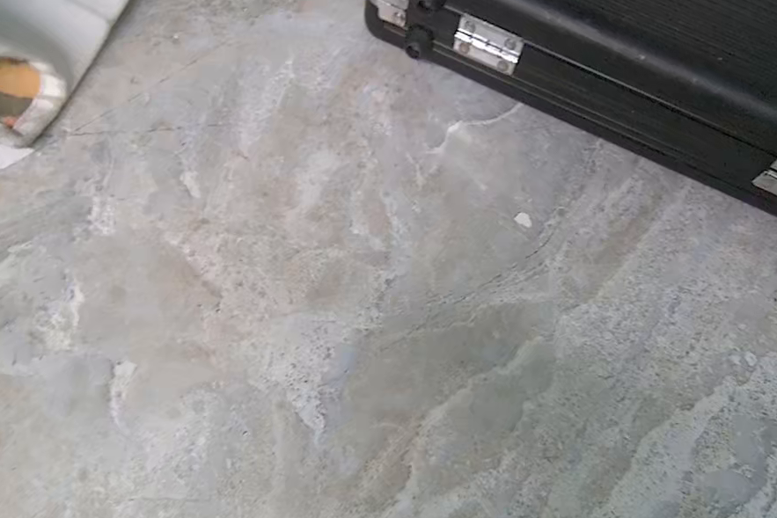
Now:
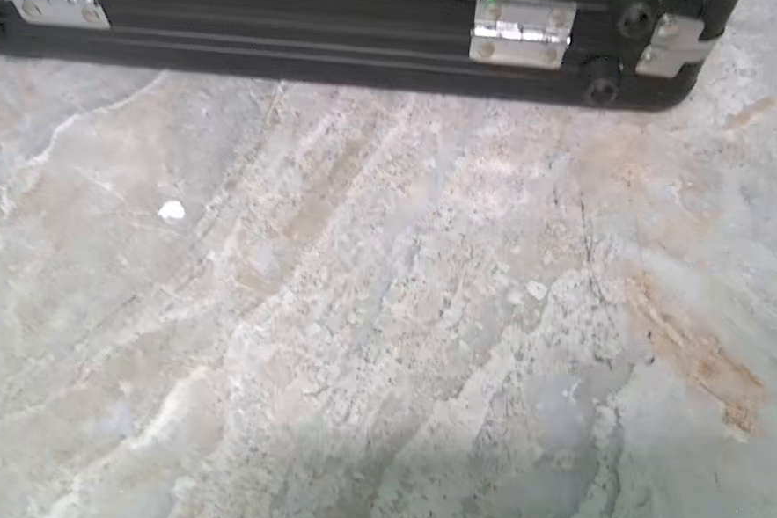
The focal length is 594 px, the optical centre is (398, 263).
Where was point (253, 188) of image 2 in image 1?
[576, 220]
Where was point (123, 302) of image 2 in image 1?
[493, 276]
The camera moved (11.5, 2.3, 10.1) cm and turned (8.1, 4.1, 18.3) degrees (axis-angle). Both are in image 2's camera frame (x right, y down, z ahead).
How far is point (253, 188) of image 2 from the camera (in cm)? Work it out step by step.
Same point in image 1: (576, 220)
Lens distortion: small
Without the rotation = (576, 220) rotated by (-8.1, -4.1, -18.3) degrees = (522, 257)
Disparity in x = 522 − 253 = 269 px
Pixels from centre = 522 − 398 = 124 px
Depth = (focal length × move right − pixels from centre × move ahead) ÷ disparity = (594 × 11.5 − 124 × 10.1) ÷ 269 = (6831 − 1252.4) ÷ 269 = 5578.6 ÷ 269 = 20.7 cm
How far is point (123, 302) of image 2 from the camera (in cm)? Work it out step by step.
Same point in image 1: (493, 276)
Lens distortion: small
Without the rotation = (493, 276) rotated by (-8.1, -4.1, -18.3) degrees = (464, 335)
Disparity in x = 464 − 123 = 341 px
Pixels from centre = 464 − 398 = 66 px
Depth = (focal length × move right − pixels from centre × move ahead) ÷ disparity = (594 × 11.5 − 66 × 10.1) ÷ 341 = (6831 − 666.6) ÷ 341 = 6164.4 ÷ 341 = 18.1 cm
